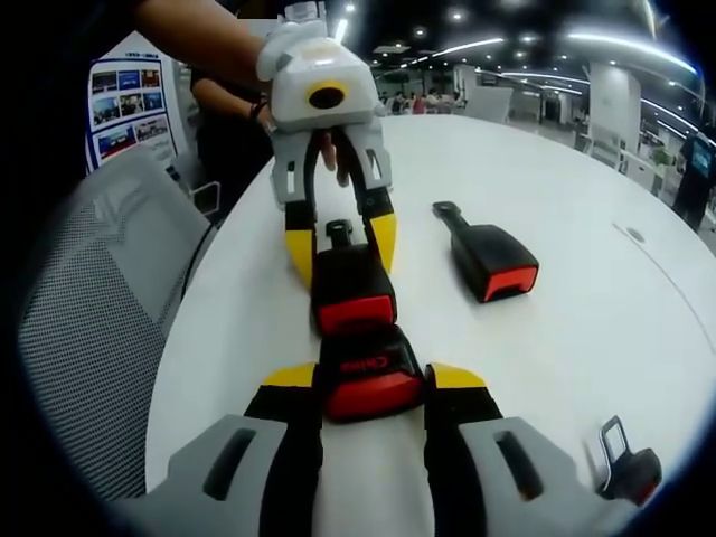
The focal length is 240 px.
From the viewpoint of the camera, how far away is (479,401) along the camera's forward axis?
70 mm

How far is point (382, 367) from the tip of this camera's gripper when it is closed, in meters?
0.028

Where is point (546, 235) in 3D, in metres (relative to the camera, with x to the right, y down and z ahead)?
(0.201, -0.030, 0.206)

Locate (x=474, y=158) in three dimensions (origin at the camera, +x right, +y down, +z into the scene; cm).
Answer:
(23.5, -22.6, 43.9)

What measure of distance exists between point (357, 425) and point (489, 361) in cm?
8.4

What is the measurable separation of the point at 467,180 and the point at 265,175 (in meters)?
0.461

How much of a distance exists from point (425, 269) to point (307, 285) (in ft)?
0.322

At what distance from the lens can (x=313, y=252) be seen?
18.1cm

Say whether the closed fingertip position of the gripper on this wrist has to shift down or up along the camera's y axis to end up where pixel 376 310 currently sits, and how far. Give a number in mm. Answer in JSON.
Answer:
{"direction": "up", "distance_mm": 34}

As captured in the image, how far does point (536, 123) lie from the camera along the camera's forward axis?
3.605 m

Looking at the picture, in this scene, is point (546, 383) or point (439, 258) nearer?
point (546, 383)

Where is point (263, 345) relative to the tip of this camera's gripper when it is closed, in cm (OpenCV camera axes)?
(-7.7, -0.3, 2.4)

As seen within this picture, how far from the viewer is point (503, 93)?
1050mm

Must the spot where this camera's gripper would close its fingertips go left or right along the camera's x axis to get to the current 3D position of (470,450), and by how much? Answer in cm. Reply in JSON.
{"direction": "right", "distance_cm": 2.5}

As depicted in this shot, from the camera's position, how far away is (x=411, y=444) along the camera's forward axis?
0.297 feet

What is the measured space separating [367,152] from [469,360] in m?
0.169

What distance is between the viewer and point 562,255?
0.583 feet

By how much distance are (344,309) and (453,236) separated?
11.5cm

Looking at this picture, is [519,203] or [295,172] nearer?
[295,172]

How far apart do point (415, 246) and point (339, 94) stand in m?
0.146

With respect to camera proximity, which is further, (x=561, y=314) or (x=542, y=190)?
(x=542, y=190)

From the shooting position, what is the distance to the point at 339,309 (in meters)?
0.131

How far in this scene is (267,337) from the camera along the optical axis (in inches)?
6.08

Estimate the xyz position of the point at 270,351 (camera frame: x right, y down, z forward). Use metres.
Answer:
(-0.066, 0.061, 0.144)

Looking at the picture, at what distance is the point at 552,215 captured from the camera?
9.33 inches

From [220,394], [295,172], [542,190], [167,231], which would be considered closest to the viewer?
[220,394]

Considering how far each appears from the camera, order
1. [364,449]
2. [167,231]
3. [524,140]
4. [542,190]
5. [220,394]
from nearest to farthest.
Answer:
[364,449]
[220,394]
[167,231]
[542,190]
[524,140]
